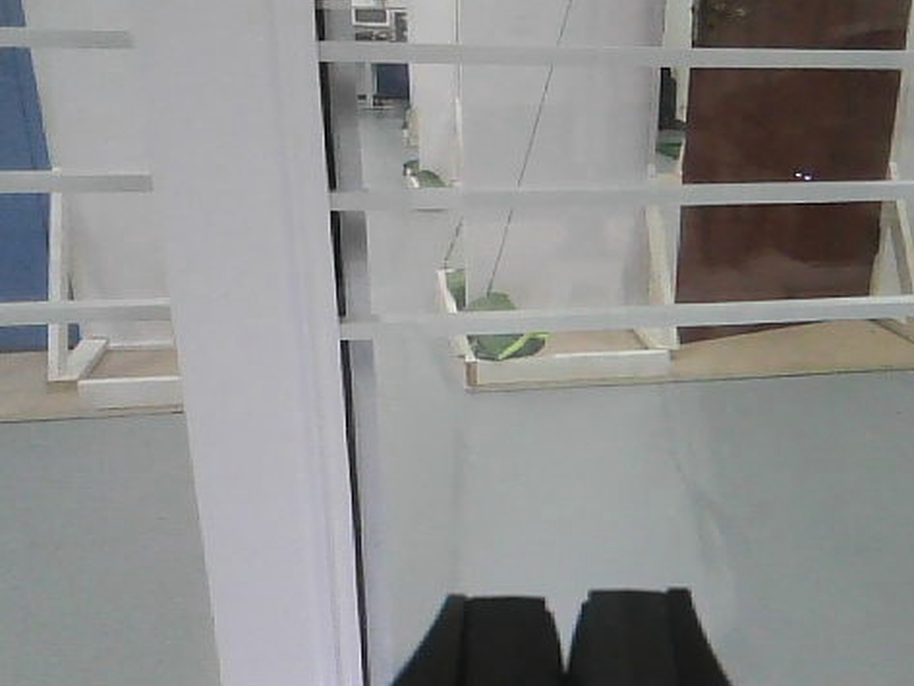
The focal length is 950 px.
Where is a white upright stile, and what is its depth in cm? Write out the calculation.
Pixel: (261, 381)
Edge pixels: (183, 407), (343, 394)
Size in the image = √((343 - 183)² + (407 - 394)²) = 161 px
Real size ≈ 8.1 cm
Distance from the camera = focal length · real size / size in the image = 950 · 8.1 / 161 = 47.8 cm
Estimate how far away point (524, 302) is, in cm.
50.9
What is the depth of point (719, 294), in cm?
52.2
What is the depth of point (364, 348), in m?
0.495
